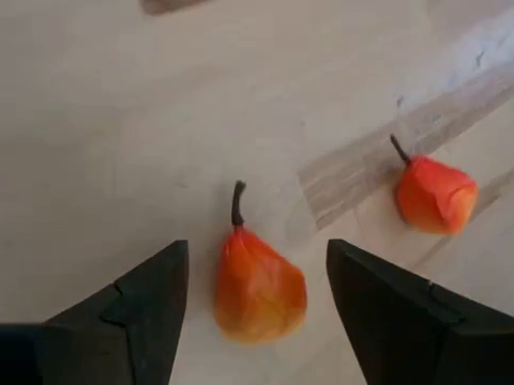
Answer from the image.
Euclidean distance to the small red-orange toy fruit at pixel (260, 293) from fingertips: 1.3 centimetres
